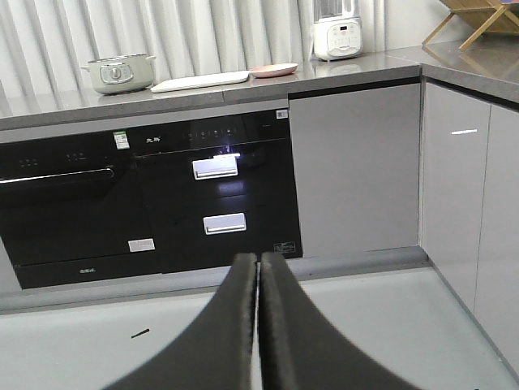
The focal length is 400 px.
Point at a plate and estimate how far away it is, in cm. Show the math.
Position in the image: (278, 69)
Opposite edges: (250, 73), (295, 68)
Apparent size = sqrt((295 - 250)^2 + (73 - 68)^2) = 45 px
Actual size ≈ 19.0 cm
Distance = focal length * actual size / apparent size = 400 * 19.0 / 45 = 168.9 cm
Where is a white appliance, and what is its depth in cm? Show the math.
Position in the image: (337, 26)
Opposite edges: (314, 30), (361, 30)
Apparent size = 361 - 314 = 47 px
Actual size ≈ 20.6 cm
Distance = focal length * actual size / apparent size = 400 * 20.6 / 47 = 175.3 cm
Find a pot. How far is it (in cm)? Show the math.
Position in the image: (123, 73)
Opposite edges: (91, 78), (153, 69)
Apparent size = sqrt((153 - 91)^2 + (78 - 69)^2) = 63 px
Actual size ≈ 24.5 cm
Distance = focal length * actual size / apparent size = 400 * 24.5 / 63 = 155.6 cm
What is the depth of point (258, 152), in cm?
148.9
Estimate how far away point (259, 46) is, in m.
1.94
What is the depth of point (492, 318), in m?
1.09
